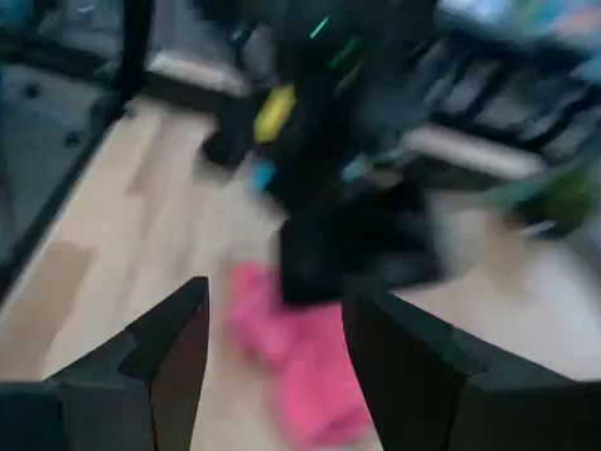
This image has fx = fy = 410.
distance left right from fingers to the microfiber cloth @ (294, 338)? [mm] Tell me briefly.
Just about 39 mm right.
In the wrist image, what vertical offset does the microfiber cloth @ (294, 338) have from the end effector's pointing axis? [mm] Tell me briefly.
177 mm down in the tool frame.
